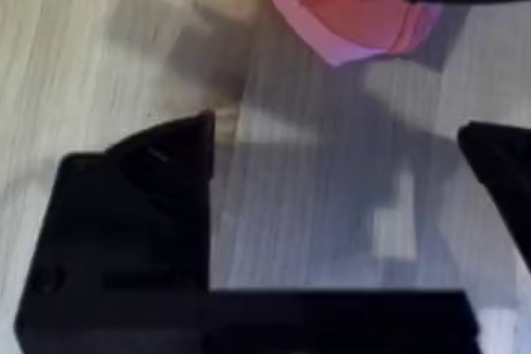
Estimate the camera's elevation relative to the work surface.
258 mm
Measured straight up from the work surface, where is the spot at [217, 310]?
166 mm
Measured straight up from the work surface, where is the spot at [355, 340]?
170 mm
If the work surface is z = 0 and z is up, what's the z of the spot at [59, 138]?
0 mm
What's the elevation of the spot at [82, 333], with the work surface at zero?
161 mm
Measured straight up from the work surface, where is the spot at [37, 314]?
157 mm
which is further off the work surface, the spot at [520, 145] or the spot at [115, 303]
the spot at [115, 303]
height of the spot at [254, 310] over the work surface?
167 mm
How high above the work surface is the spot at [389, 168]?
0 mm
